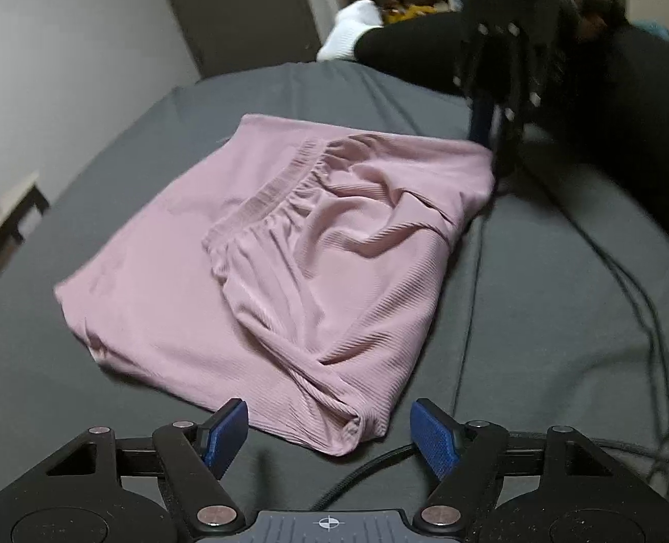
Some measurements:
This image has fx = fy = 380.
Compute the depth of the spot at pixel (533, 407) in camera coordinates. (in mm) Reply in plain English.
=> Close to 165 mm.
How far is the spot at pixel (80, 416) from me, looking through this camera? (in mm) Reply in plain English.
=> Its depth is about 250 mm.
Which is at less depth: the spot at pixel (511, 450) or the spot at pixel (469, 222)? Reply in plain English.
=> It looks like the spot at pixel (511, 450) is nearer.
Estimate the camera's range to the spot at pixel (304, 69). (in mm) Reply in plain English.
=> 608 mm or so.
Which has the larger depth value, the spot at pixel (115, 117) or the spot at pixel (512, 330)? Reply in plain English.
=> That would be the spot at pixel (115, 117).
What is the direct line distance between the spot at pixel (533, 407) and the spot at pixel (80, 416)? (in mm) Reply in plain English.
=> roughly 329 mm
